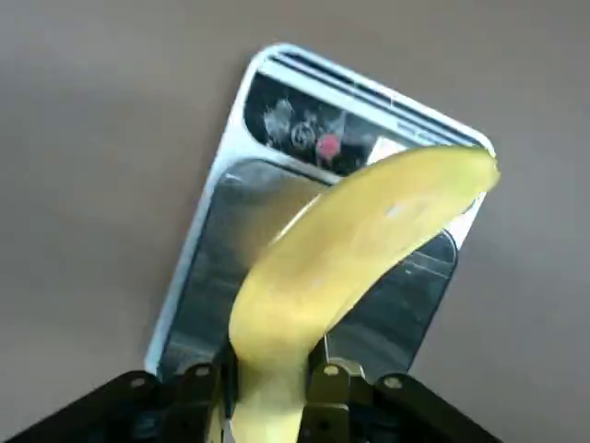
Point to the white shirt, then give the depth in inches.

I can't answer that: there isn't a white shirt in the photo.

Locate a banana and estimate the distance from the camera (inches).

[346, 249], 5 inches

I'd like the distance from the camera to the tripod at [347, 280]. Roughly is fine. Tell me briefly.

The camera can't see the tripod from here.

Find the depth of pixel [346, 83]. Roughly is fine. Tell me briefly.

Close to 8 inches.

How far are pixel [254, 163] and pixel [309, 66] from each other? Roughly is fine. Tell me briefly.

Around 2 inches.

